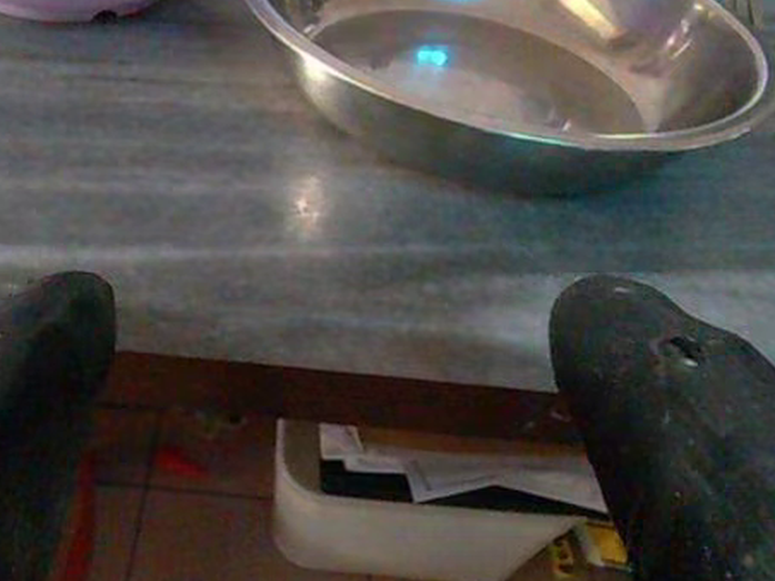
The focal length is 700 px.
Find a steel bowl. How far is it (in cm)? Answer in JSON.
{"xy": [510, 33], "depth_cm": 24.4}
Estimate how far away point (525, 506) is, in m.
0.686
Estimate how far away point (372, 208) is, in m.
0.171
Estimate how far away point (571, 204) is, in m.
0.179
